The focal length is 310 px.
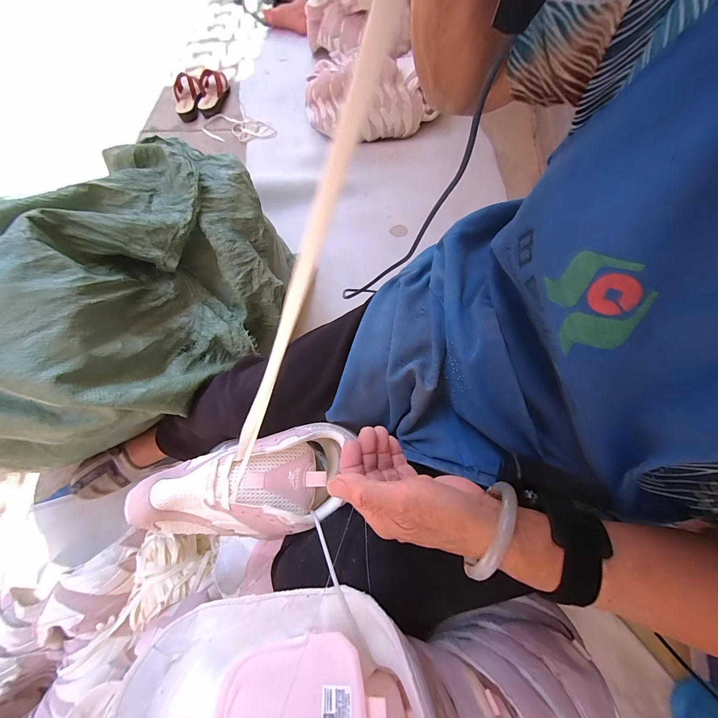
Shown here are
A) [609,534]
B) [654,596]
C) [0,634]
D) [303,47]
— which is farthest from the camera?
[303,47]

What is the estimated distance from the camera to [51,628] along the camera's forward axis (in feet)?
1.53

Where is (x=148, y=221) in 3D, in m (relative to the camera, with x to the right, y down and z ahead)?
(-0.323, -0.210, 0.482)

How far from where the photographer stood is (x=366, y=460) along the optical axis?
278 mm

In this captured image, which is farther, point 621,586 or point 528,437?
point 528,437

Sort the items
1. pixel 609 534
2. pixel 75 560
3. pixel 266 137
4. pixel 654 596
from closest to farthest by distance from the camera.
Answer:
pixel 654 596 → pixel 609 534 → pixel 75 560 → pixel 266 137

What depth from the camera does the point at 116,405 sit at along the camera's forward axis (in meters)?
0.38

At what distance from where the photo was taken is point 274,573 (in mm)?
307

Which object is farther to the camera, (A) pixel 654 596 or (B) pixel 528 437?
(B) pixel 528 437

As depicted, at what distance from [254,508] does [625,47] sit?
1.453 feet

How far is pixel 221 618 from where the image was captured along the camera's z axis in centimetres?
27.6

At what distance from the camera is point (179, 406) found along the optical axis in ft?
1.45

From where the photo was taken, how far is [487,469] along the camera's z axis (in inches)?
12.45

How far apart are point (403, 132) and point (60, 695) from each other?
58.70 inches

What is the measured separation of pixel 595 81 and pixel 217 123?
1.35 meters

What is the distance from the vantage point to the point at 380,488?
0.714 feet

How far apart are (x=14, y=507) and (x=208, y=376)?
64.6 centimetres

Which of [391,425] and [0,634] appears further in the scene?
[0,634]

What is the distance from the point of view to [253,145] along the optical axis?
109.7 centimetres

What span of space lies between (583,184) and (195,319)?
53.5 centimetres

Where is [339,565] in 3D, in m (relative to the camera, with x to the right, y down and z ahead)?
(-0.017, 0.186, 0.284)

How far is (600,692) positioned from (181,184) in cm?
79.5

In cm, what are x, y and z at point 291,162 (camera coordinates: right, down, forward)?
(-22.5, -66.1, 105.5)
